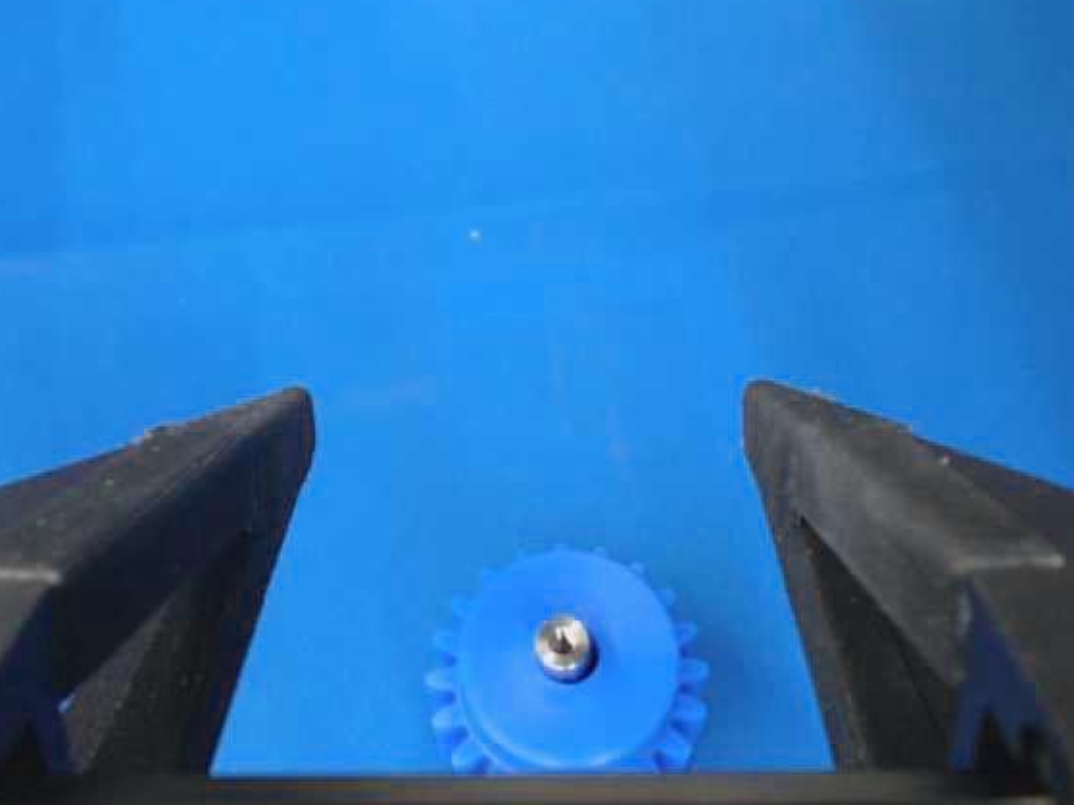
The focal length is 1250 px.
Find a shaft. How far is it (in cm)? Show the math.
Position in the image: (563, 646)
Edges: (550, 618), (581, 680)
Apparent size = sqrt((581 - 550)^2 + (680 - 618)^2) = 69 px
Physical size ≈ 1.5 cm
Depth = focal length * physical size / apparent size = 1250 * 1.5 / 69 = 27.2 cm
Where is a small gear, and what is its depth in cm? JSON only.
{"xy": [563, 692], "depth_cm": 26.7}
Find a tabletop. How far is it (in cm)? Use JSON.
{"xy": [506, 131], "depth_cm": 41.4}
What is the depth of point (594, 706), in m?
0.265
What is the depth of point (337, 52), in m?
0.436
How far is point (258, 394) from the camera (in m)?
0.357
